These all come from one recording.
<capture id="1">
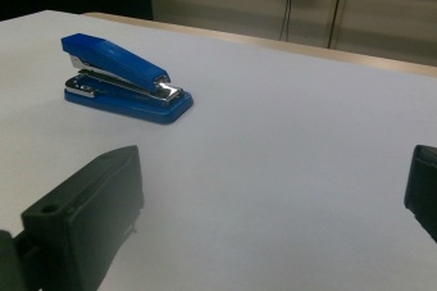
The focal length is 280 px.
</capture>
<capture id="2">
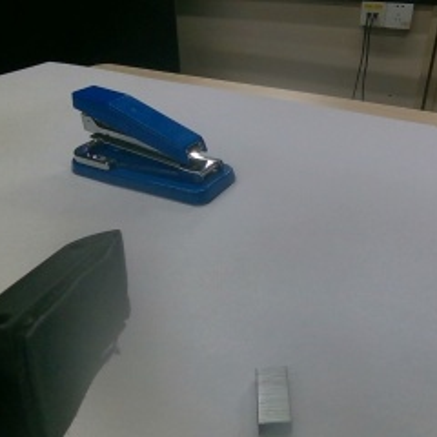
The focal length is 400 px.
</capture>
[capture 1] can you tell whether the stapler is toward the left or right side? left
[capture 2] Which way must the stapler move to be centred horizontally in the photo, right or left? right
